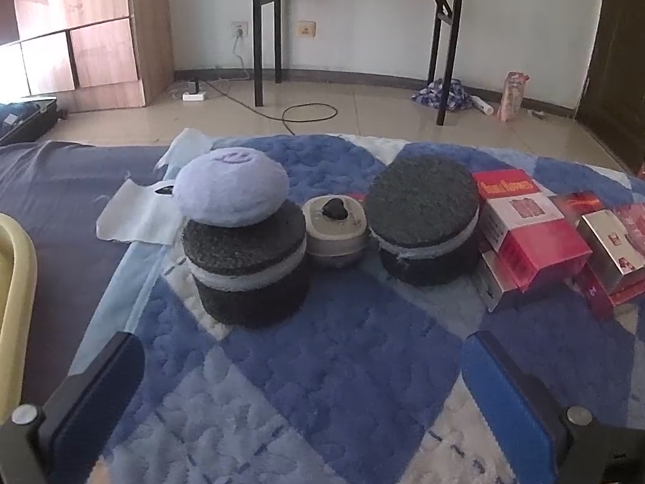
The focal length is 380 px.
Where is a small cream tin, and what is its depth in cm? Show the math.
Pixel: (335, 232)
Endpoints: (333, 194), (340, 267)
Size in pixels = √((340 - 333)² + (267 - 194)²) = 73 px
Real size ≈ 4.7 cm
Depth = focal length × real size / size in pixels = 380 × 4.7 / 73 = 24.5 cm
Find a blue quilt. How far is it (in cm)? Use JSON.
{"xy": [305, 374], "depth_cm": 19.2}
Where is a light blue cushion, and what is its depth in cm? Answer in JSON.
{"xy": [229, 188], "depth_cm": 18.1}
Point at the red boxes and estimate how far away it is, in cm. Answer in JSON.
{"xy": [531, 229], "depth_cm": 21.1}
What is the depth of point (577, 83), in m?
1.672
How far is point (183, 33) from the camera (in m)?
1.763
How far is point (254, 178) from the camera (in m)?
0.186
